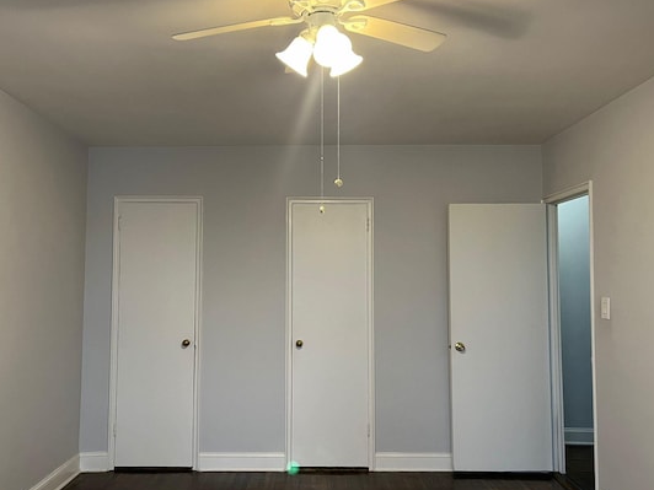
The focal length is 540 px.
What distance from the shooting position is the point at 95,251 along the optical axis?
4115 mm

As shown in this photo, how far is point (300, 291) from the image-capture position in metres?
4.12

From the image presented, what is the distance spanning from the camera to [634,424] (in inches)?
116

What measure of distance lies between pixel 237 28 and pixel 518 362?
10.5 feet

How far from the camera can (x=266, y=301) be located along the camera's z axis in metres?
4.11

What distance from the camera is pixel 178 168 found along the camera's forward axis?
417 cm

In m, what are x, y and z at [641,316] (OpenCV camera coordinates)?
(1.67, 0.38, 2.89)

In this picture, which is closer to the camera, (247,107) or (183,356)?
(247,107)

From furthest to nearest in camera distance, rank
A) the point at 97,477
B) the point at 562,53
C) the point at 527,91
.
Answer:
the point at 97,477 > the point at 527,91 > the point at 562,53

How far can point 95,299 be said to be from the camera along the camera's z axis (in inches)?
161

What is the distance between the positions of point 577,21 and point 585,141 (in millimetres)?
1460

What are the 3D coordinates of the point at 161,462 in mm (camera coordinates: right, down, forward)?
(-1246, 1639, 3999)

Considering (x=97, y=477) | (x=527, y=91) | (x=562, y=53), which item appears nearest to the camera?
(x=562, y=53)

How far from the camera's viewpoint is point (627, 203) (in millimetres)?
3027

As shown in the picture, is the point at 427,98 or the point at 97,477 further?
the point at 97,477

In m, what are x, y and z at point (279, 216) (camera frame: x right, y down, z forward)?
(-0.37, -0.22, 4.16)

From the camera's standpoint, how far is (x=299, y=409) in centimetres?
404

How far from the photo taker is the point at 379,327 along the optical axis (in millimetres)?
4120

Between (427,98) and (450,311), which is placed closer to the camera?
(427,98)

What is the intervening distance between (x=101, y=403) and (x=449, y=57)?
342 centimetres

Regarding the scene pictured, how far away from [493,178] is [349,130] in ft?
4.12

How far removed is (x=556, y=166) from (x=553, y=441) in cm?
201

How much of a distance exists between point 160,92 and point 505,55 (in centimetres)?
182
